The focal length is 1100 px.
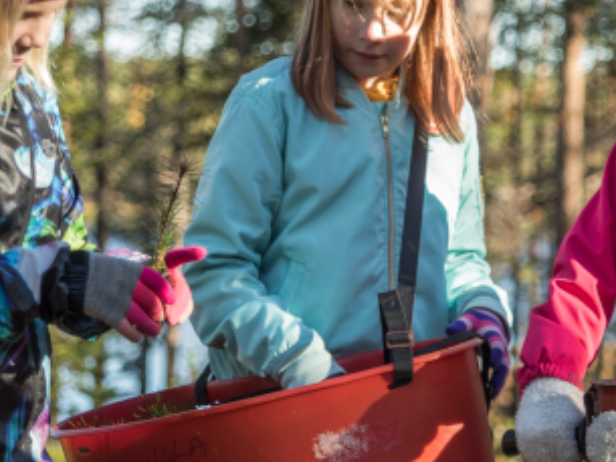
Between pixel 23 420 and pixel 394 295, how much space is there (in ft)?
2.29

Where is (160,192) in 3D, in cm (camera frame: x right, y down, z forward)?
(-32, -8, 248)

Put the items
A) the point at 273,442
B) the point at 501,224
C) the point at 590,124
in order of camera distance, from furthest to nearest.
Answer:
the point at 590,124
the point at 501,224
the point at 273,442

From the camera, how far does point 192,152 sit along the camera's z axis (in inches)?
660

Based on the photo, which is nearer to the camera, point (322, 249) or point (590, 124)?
point (322, 249)

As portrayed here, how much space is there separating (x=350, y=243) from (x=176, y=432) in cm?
56

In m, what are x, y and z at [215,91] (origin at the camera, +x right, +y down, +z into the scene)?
(-1.21, -1.84, 14.91)

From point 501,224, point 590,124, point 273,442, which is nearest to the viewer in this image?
point 273,442

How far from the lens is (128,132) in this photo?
1819 centimetres

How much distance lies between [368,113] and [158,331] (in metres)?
0.71

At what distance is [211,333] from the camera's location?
2.06 metres

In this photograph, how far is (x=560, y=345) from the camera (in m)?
2.06

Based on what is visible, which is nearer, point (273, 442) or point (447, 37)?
point (273, 442)

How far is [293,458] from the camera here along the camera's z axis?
1.86m

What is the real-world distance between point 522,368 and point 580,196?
11.3 metres

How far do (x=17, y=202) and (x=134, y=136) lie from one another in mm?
15252

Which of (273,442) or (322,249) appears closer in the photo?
(273,442)

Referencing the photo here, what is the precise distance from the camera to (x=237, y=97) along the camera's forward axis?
2229mm

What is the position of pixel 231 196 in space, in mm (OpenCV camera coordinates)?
(-143, -64, 2119)

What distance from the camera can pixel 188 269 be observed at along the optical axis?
2.11m

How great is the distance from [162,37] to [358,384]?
18431 millimetres

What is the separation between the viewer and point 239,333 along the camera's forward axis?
1998 millimetres

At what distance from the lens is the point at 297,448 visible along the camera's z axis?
1.86 meters
